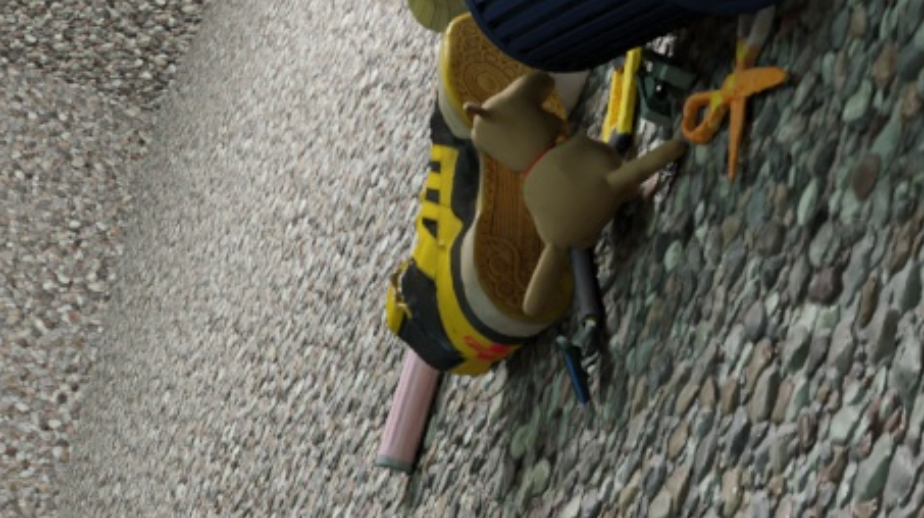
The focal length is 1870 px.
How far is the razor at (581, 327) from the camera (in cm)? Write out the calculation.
Opposite edges: (593, 255), (576, 395)
Actual span parallel to the image plane ≈ 8.2 cm
Apparent span = √((593 − 576)² + (395 − 255)²) = 141 px
Depth = focal length × actual span / apparent span = 1870 × 8.2 / 141 = 108.8 cm
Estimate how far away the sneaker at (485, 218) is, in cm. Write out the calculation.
Opposite edges: (517, 61), (451, 372)
Actual span parallel to the image plane ≈ 20.6 cm
Apparent span = √((517 − 451)² + (372 − 61)²) = 318 px
Depth = focal length × actual span / apparent span = 1870 × 20.6 / 318 = 121.1 cm
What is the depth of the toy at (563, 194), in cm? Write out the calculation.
Opposite edges: (676, 138), (533, 318)
Actual span parallel to the image plane ≈ 13.3 cm
Apparent span = √((676 − 533)² + (318 − 138)²) = 230 px
Depth = focal length × actual span / apparent span = 1870 × 13.3 / 230 = 108.1 cm
